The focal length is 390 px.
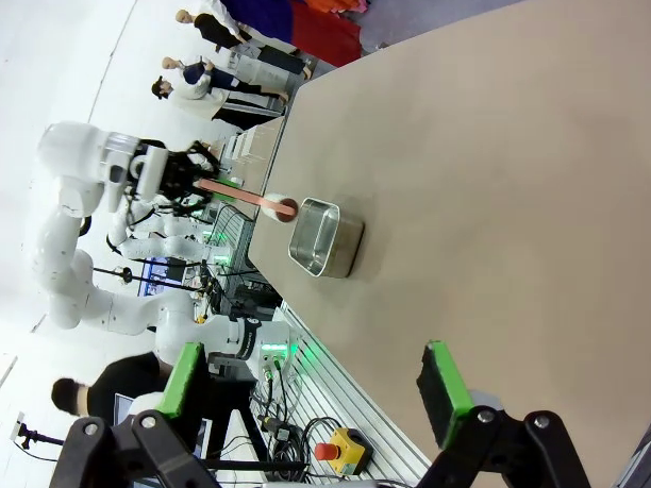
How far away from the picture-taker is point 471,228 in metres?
0.437

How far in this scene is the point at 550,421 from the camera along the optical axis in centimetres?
8.9

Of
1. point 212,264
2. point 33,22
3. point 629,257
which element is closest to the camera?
point 629,257

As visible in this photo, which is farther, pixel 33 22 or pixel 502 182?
pixel 33 22

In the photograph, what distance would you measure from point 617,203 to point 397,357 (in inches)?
13.22

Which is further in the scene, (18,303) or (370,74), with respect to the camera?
(18,303)

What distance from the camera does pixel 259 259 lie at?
3.743 ft

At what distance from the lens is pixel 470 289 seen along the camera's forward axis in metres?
0.418

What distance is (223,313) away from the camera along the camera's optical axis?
2155 mm

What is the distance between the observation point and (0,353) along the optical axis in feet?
9.396

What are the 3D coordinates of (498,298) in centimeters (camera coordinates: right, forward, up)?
(18.3, 37.9, -5.7)

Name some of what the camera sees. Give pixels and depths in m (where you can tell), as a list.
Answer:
- pan (327, 237)
- table (491, 179): 0.423 m

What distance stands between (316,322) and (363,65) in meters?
0.574

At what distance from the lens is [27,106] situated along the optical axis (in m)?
3.427

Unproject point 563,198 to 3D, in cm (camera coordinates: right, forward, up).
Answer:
(23.6, 33.1, 4.6)

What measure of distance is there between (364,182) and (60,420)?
3.401 meters

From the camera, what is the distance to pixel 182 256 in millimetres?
2108

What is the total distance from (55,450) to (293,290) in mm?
2727
